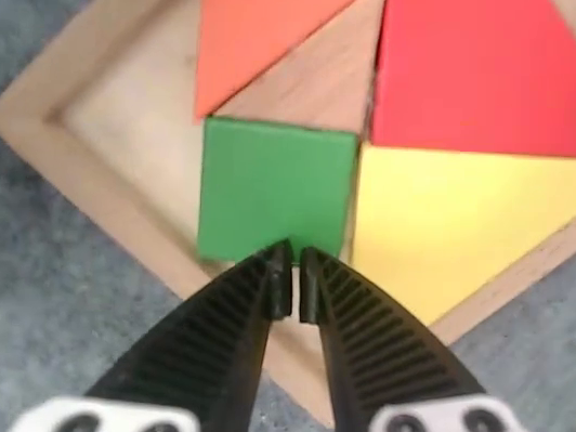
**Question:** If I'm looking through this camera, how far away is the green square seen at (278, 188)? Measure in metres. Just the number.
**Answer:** 0.116

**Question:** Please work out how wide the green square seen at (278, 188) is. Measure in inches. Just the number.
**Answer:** 1.4

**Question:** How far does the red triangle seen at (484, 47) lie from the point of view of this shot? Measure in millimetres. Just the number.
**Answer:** 109

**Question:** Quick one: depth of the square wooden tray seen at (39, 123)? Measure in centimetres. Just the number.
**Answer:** 11.2

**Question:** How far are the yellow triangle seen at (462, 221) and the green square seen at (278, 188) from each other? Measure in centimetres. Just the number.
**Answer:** 4.6

